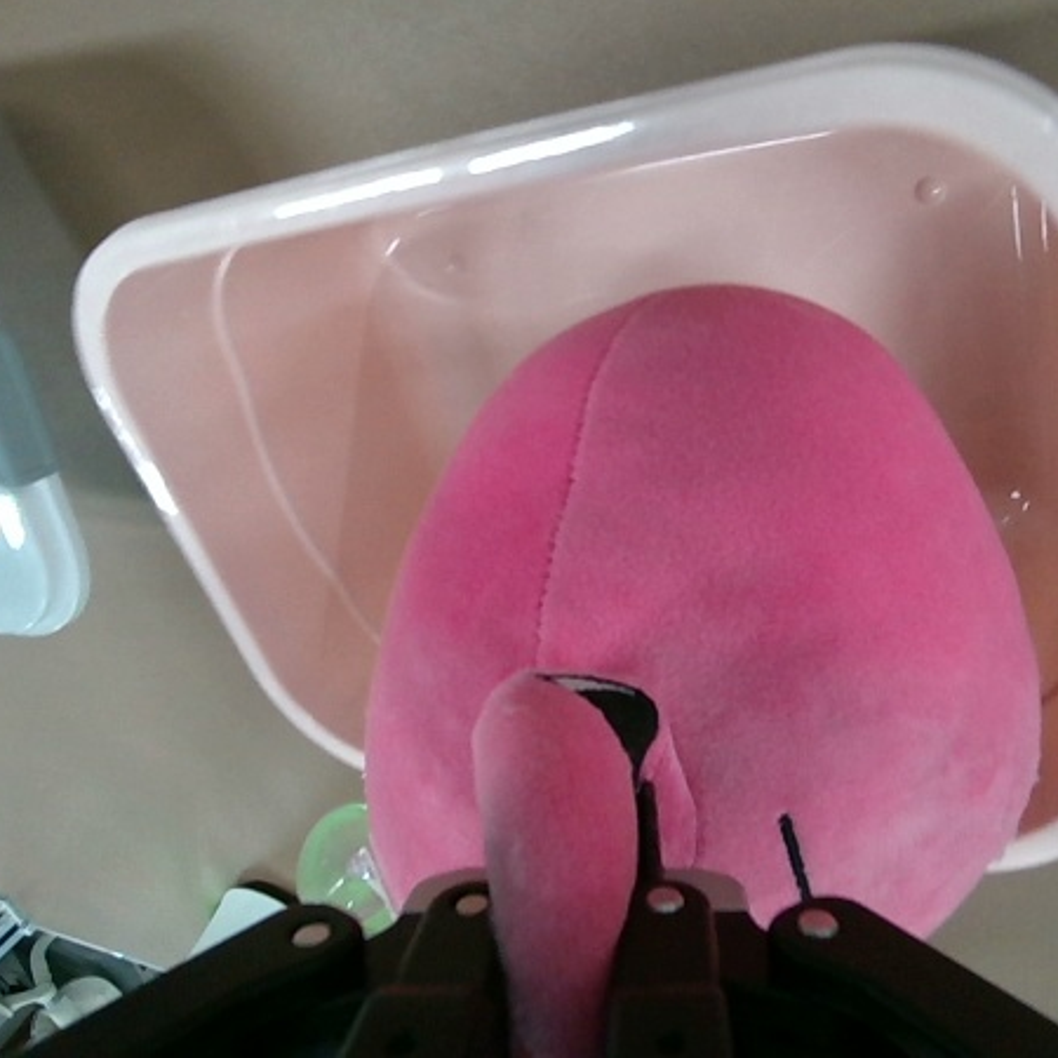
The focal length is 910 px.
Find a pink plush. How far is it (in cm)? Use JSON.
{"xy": [708, 506], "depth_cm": 17.4}
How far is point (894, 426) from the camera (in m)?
0.198
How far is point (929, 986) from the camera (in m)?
0.097
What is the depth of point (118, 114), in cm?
43.2
